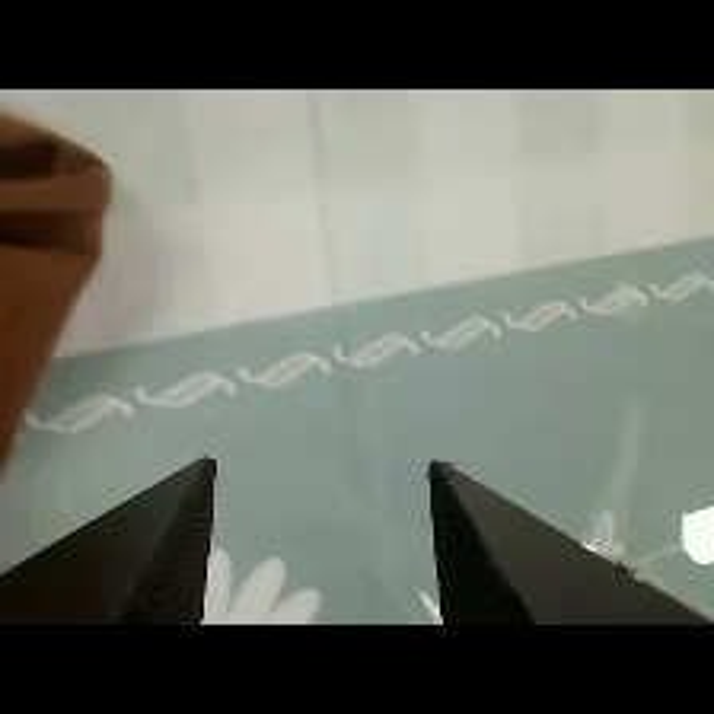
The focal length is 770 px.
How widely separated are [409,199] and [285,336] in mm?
65

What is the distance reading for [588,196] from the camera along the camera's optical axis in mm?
295

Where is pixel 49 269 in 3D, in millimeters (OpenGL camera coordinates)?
(-84, 30, -227)

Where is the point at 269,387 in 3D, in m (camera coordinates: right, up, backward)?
(-0.022, -0.006, -0.264)

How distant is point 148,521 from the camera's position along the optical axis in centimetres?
9.0

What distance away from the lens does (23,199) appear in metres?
0.222

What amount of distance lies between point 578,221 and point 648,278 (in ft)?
0.140

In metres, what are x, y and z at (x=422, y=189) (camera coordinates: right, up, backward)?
(0.032, 0.064, -0.271)

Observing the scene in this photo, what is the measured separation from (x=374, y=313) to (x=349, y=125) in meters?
0.065

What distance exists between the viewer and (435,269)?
0.912 ft

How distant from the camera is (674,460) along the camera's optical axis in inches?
13.05

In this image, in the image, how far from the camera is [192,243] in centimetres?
24.7

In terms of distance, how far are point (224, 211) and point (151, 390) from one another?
0.206 ft

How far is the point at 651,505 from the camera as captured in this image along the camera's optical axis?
0.331m

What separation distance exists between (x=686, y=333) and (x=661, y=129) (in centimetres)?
8.5

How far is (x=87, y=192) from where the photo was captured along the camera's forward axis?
9.01 inches

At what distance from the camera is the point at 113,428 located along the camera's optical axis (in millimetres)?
249
